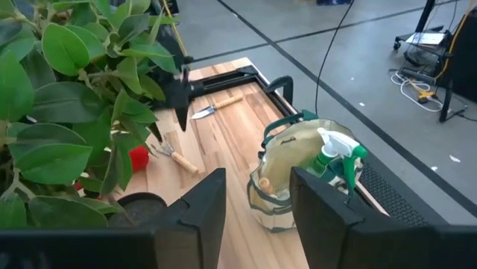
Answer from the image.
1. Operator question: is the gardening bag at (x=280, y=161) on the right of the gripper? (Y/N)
Y
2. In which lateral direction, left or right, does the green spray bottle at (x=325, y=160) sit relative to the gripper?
Confirmed: right.
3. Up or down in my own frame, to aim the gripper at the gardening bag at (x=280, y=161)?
Move the gripper down.
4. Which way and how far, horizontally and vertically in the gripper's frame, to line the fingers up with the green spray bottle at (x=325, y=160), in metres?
Go 0.138 metres right and 0.124 metres down.
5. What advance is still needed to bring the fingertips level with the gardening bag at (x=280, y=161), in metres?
0.298 metres.
